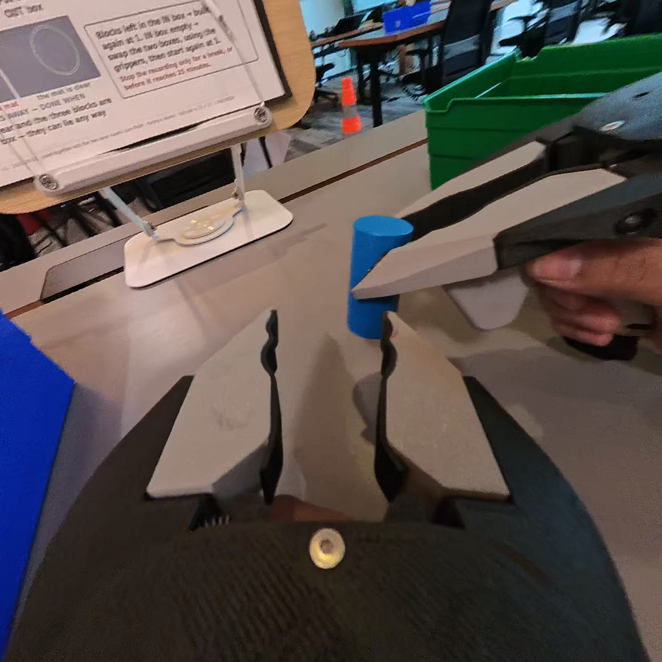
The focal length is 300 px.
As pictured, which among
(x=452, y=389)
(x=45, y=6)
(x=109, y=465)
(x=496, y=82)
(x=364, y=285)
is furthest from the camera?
(x=496, y=82)

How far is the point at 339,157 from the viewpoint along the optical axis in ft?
1.819

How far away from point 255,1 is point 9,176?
257 millimetres

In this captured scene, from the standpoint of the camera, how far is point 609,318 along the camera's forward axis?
0.143 metres

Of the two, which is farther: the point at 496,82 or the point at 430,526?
the point at 496,82

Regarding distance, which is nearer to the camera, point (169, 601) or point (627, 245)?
point (169, 601)

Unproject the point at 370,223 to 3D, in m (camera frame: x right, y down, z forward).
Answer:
(0.019, -0.052, 0.147)

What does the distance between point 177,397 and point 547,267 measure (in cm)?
13.9

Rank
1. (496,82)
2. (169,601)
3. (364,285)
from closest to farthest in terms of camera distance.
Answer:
(169,601) → (364,285) → (496,82)

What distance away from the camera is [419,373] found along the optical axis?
0.306 feet

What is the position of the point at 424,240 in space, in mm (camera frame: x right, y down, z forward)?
(40, -39, 130)

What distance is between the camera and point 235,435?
0.073 meters

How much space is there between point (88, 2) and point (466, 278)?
1.150ft

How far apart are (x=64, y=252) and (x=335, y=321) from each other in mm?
499

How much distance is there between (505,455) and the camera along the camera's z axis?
0.225 feet

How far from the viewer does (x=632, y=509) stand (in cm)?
13.6

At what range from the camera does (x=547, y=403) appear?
176mm

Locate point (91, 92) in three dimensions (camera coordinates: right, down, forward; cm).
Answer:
(-19.7, -19.6, 25.1)

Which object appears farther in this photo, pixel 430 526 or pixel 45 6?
pixel 45 6

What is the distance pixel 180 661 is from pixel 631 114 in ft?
0.645

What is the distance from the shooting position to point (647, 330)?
0.153 meters

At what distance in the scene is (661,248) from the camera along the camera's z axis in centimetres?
10.4

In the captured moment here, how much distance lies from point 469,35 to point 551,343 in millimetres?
3232
